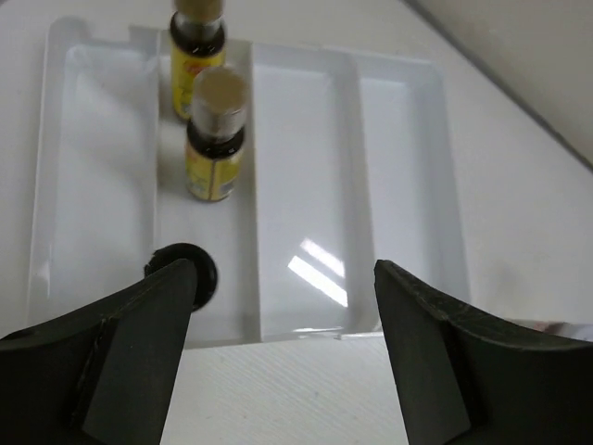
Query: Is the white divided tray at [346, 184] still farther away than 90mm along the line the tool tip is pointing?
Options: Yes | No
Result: Yes
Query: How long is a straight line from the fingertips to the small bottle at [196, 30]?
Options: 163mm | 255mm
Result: 163mm
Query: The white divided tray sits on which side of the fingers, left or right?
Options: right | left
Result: right
